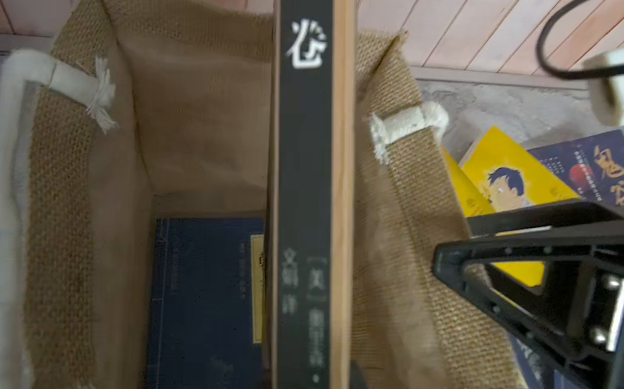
> Give the depth of pixel (494, 23) relative to the camera.
535 millimetres
> What is the depth value of pixel (437, 171)?
203 millimetres
> What's the camera depth reading for pixel (476, 45)?
567 millimetres
> Compute the norm of the vector from pixel (591, 319) to pixel (476, 45).
491 millimetres
> Camera distance of pixel (303, 361)?
66 millimetres
